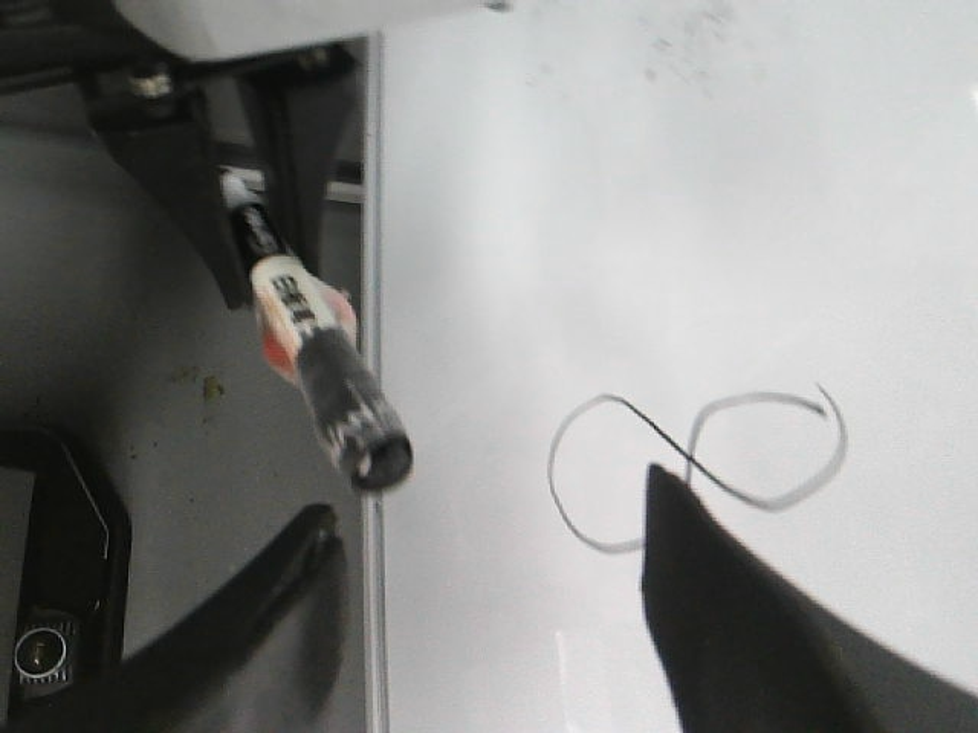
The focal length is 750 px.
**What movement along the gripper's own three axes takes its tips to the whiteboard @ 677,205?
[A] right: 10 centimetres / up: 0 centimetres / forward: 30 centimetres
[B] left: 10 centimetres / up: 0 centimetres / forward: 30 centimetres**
[A]

